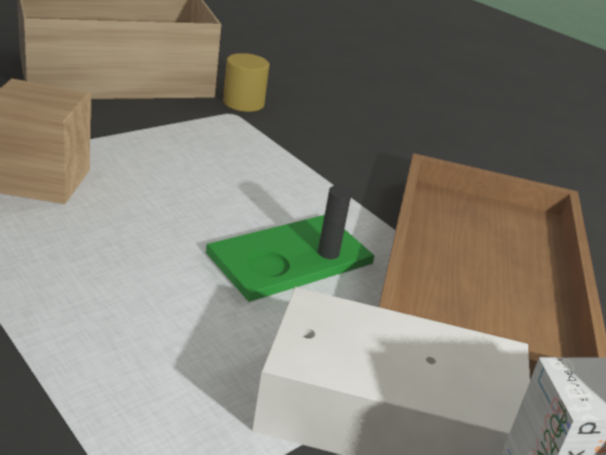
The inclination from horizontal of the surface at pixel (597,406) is 0 degrees.
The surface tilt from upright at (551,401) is 0 degrees.
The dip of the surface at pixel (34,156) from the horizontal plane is 90 degrees.
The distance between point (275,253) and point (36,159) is 20 cm.
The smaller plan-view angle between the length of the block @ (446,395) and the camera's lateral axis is 13 degrees.
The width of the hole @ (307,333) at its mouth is 1 cm.
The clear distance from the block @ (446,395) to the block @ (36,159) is 22 cm.
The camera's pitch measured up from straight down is 57 degrees.
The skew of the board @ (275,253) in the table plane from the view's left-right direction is 34 degrees.
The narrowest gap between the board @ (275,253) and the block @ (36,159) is 12 cm.
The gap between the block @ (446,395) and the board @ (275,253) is 5 cm.
